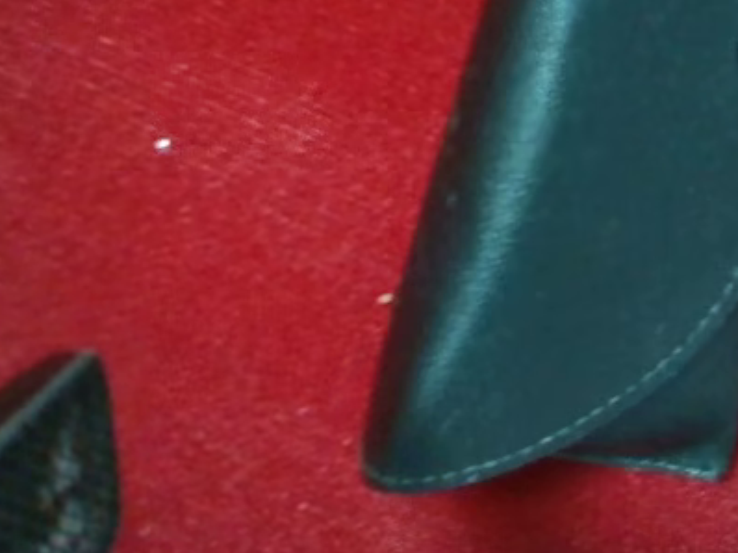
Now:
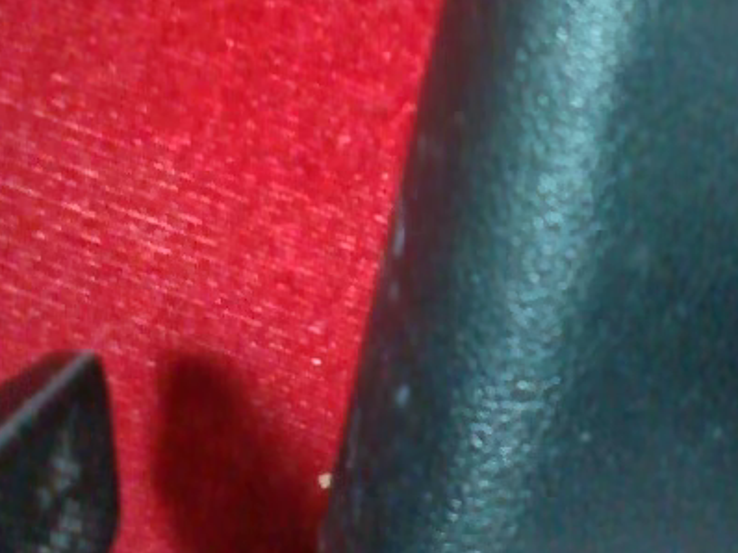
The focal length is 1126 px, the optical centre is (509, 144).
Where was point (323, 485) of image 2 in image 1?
[385, 300]
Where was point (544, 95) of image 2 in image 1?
[534, 35]
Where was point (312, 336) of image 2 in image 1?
[383, 208]
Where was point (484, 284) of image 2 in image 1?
[498, 132]
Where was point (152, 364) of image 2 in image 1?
[286, 219]
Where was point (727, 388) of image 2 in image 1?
[620, 197]
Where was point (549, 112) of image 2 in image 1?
[536, 44]
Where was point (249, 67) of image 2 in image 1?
[361, 43]
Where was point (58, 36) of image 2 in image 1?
[252, 18]
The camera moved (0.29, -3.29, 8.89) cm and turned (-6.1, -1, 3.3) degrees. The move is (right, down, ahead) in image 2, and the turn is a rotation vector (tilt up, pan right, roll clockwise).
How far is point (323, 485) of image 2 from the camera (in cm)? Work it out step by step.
Same point in image 1: (385, 300)
Lens distortion: small
Without the rotation = (385, 300) rotated by (6.1, 1, -3.3) degrees = (412, 185)
Shift in y = 185 − 485 = -300 px
Pixels from centre = 185 − 144 = 41 px
Depth = (focal length × move down − pixels from centre × move ahead) ÷ shift = (1126 × (-3.29) − 41 × 8.89) ÷ (-300) = (-3704.54 − 364.49) ÷ (-300) = -4069.03 ÷ (-300) = 13.6 cm
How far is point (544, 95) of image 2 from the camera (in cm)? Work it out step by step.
Same point in image 1: (534, 35)
Lens distortion: small
Without the rotation = (534, 35) rotated by (6.1, 1, -3.3) degrees = (544, -90)
Shift in y = -90 − 95 = -185 px
Pixels from centre = -90 − 144 = -234 px
Depth = (focal length × move down − pixels from centre × move ahead) ÷ shift = (1126 × (-3.29) − (-234) × 8.89) ÷ (-185) = (-3704.54 − (-2080.26)) ÷ (-185) = -1624.28 ÷ (-185) = 8.8 cm
